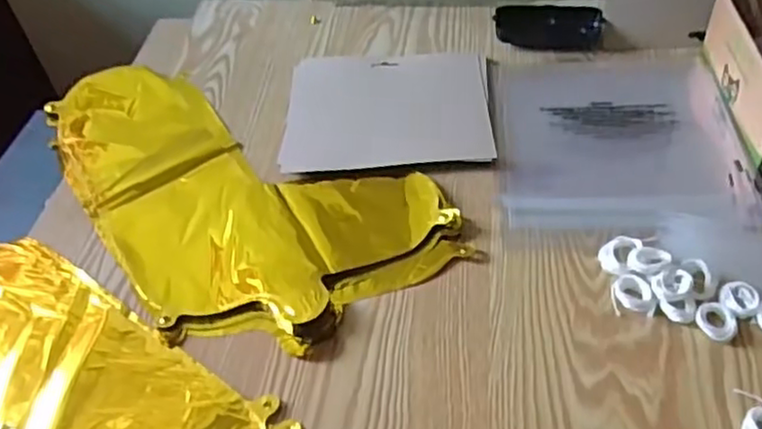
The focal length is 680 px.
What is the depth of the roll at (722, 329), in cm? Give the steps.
Opposite edges: (695, 322), (737, 322)
Physical size ~ 2.9 cm
Size in pixels = 737 - 695 = 42 px
Distance from the camera = focal length * physical size / size in pixels = 680 * 2.9 / 42 = 47.0 cm
